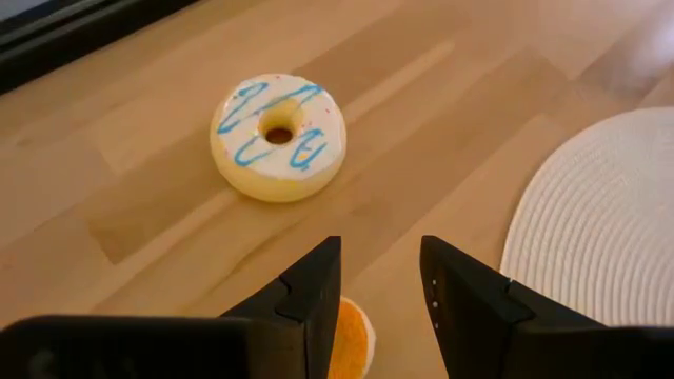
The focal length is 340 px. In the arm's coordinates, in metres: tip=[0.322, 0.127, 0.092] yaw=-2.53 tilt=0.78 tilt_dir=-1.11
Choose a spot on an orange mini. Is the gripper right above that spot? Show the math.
Orange mini: at (353, 339)
Going straight down, the gripper lands at: (334, 293)
Error right in the image ≈ 0.007 m
Error up in the image ≈ -0.025 m
Image right, in the arm's axes = (cos(yaw), sin(yaw)) = (cos(-2.53), sin(-2.53)) = (-0.819, -0.574)
Image up, in the arm's axes = (-sin(yaw), cos(yaw)) = (0.574, -0.819)
Move = error right · image right + error up · image up = 0.007 · (-0.819, -0.574) + (-0.025) · (0.574, -0.819) = (-0.020, 0.016) m
Target = tip + move = (0.322, 0.127) + (-0.020, 0.016) = (0.302, 0.143) m
Distance to move = √((-0.020)² + 0.016²) = 0.026 m
Lined up (within 0.02 m)? 0.026 ≥ 0.02, so no
